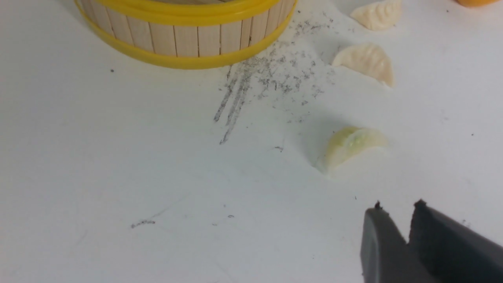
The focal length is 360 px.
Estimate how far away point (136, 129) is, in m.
0.295
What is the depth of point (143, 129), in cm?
29.5
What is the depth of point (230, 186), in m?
0.280
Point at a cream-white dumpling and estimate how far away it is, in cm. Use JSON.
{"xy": [364, 57], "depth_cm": 33.9}
